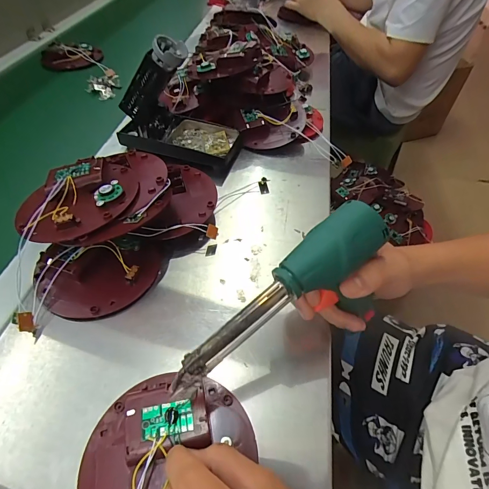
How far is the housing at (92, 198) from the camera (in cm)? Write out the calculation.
Opposite edges: (14, 218), (170, 194)
Real size: about 16.2 cm
Size in the image = sqrt((170 - 14)^2 + (218 - 194)^2) = 158 px
Focal length: about 320 px
Depth = focal length * real size / size in the image = 320 * 16.2 / 158 = 32.8 cm
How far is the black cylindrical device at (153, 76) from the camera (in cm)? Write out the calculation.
Opposite edges: (175, 40), (132, 119)
Real size: about 11.5 cm
Size in the image = sqrt((175 - 132)^2 + (119 - 40)^2) = 90 px
Depth = focal length * real size / size in the image = 320 * 11.5 / 90 = 40.9 cm
